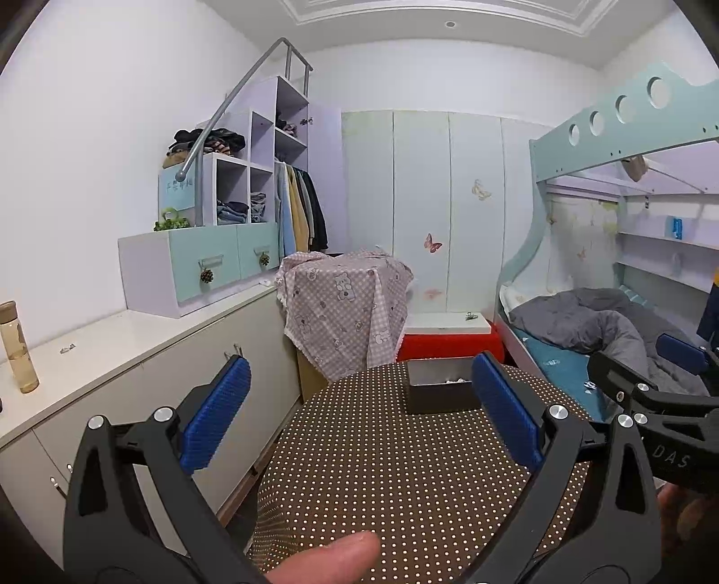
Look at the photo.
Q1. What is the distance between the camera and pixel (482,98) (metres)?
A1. 1.564 metres

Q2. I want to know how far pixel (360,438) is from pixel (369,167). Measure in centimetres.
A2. 174.0 centimetres

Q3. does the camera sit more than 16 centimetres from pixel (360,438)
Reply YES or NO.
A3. YES

